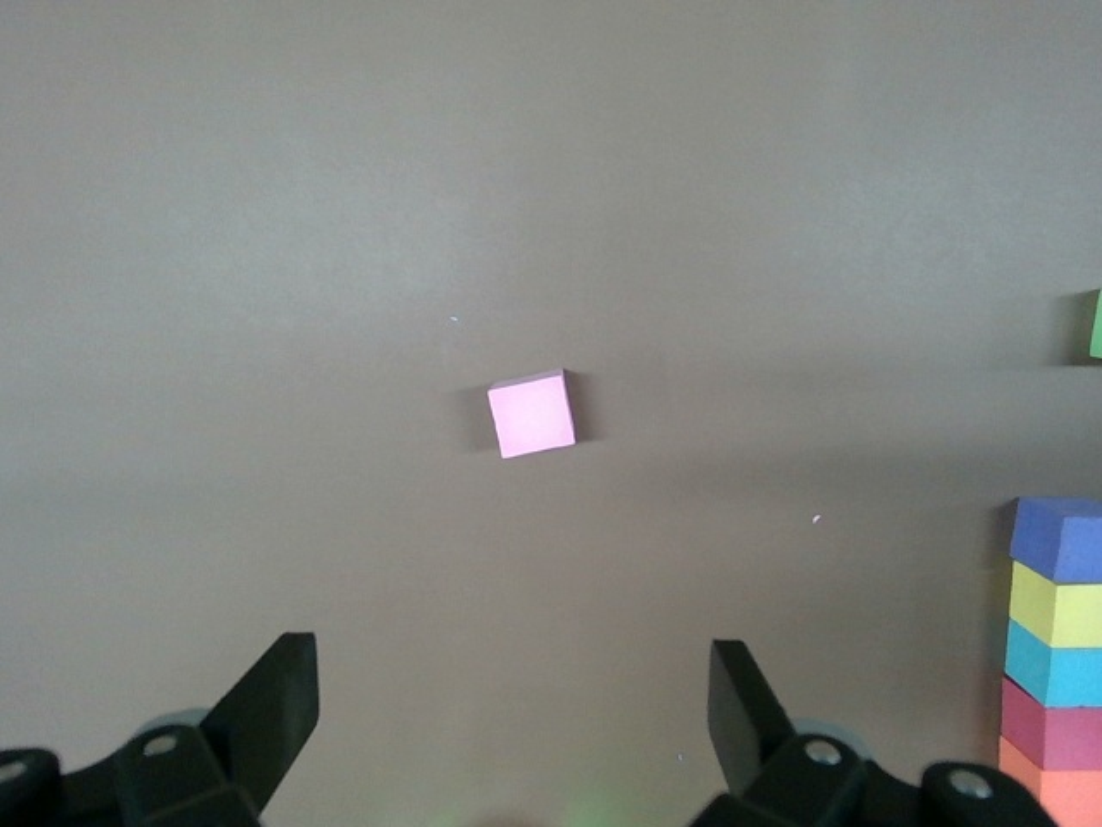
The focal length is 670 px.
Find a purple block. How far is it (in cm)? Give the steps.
Position in the image: (1058, 529)
Edge pixels: (1056, 498), (1056, 581)
Apparent span = 581 - 498 = 83 px
Actual span ≈ 7.5 cm
Depth = focal length × actual span / apparent span = 670 × 7.5 / 83 = 60.5 cm
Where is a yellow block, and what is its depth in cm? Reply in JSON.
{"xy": [1061, 615], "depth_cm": 58.1}
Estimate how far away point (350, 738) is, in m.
0.69
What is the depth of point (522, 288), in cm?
59.8
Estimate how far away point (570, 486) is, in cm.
63.2
